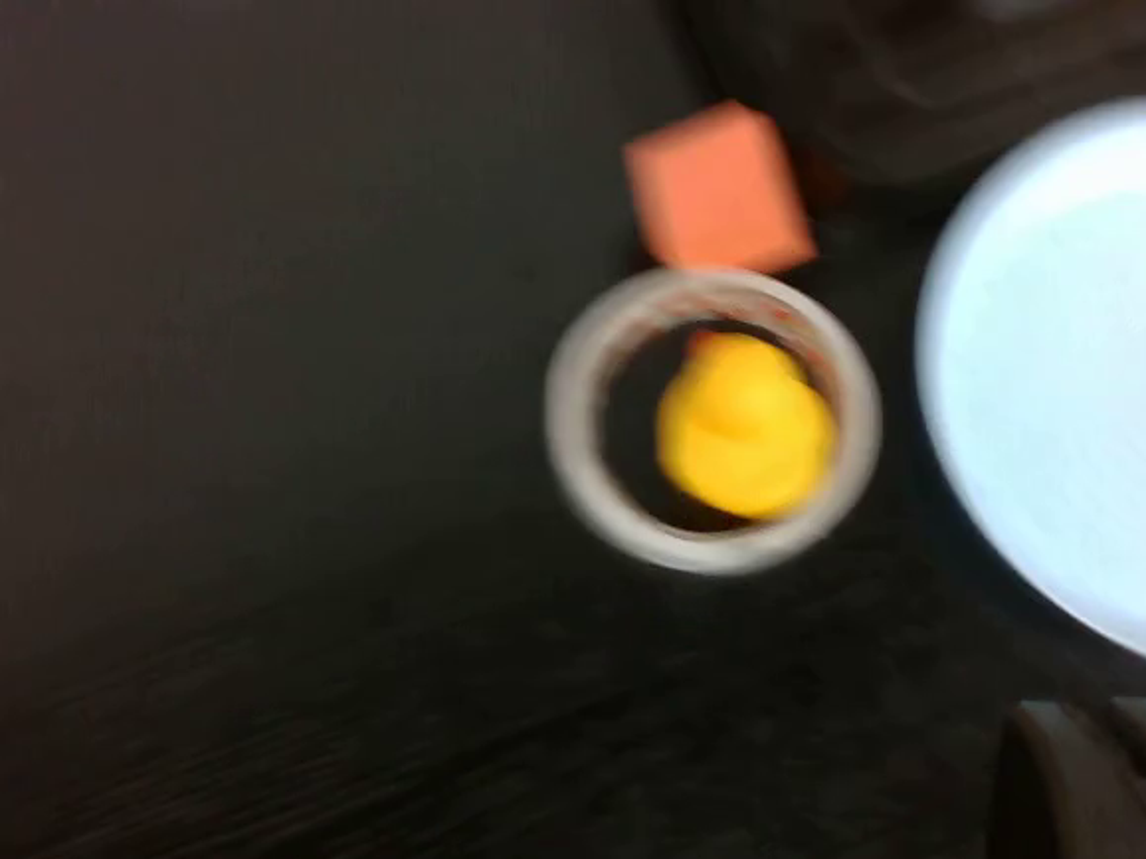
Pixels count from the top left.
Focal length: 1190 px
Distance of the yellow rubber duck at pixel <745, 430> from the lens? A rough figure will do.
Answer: 36 centimeters from the camera.
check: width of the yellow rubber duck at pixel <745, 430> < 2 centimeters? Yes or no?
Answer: No
